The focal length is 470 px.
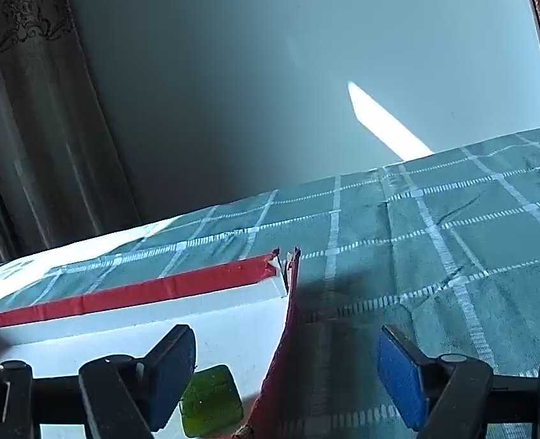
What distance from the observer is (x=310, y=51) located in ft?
3.591

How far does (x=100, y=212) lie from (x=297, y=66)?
28.17 inches

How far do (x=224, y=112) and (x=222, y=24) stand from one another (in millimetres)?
235

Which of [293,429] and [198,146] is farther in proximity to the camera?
[198,146]

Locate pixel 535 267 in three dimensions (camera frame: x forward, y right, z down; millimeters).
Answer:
(275, 171, 31)

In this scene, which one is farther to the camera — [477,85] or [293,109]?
[293,109]

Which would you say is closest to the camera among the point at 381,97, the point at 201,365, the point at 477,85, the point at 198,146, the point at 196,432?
the point at 196,432

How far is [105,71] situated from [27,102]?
0.882ft

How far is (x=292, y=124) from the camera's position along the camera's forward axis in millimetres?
1179

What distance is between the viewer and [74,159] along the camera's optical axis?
4.247ft

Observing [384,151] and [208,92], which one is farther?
[208,92]

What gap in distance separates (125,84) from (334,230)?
3.586 feet

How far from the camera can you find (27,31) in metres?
1.168

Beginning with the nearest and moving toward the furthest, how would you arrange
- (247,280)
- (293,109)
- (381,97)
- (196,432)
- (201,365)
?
(196,432), (201,365), (247,280), (381,97), (293,109)

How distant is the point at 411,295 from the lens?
300mm

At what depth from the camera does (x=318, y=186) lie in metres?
0.647

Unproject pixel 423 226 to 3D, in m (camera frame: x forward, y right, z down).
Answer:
(0.402, 0.133, 0.006)

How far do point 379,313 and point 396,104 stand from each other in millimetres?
854

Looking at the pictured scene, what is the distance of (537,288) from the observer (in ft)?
0.834

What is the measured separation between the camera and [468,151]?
1.963ft

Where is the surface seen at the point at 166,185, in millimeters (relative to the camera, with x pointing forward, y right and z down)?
(1398, -306, -101)

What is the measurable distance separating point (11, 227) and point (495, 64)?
120.5 centimetres

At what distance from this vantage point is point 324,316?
0.312 metres
